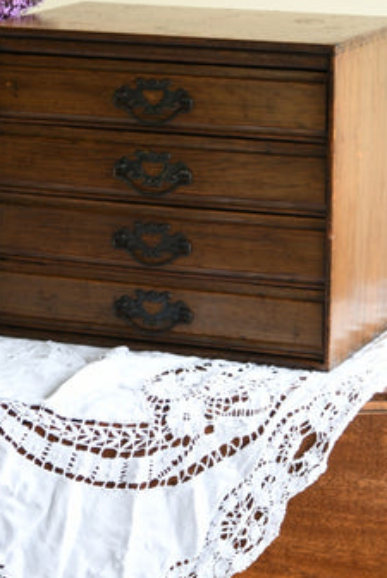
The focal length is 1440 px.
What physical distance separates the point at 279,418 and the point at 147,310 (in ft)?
0.66

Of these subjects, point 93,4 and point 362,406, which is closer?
point 362,406

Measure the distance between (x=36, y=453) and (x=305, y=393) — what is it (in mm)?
253

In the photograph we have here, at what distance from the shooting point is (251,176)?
137 cm

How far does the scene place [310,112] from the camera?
1.33 metres

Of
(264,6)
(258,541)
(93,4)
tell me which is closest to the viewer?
(258,541)

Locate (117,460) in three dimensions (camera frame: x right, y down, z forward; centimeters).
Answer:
(-7, 16, 131)

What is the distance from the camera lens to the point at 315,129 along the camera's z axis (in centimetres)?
134

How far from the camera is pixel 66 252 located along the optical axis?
1458mm

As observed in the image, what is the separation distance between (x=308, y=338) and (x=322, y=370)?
0.11 ft

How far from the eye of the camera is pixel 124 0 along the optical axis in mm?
2046

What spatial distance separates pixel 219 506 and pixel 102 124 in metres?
0.39

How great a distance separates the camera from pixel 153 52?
1.38 metres

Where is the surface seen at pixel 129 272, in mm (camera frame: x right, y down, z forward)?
(-64, -16, 1439)

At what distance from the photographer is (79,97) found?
55.9 inches

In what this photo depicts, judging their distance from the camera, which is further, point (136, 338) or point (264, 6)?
point (264, 6)

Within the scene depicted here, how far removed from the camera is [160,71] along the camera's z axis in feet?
4.53

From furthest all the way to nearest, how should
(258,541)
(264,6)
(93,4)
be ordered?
(264,6) > (93,4) > (258,541)

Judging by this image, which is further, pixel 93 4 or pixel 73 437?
pixel 93 4

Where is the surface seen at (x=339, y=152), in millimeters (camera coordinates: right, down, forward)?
(136, -127, 1346)

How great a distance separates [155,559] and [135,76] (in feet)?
1.51

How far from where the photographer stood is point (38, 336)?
4.90 ft

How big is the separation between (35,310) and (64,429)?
0.66 ft
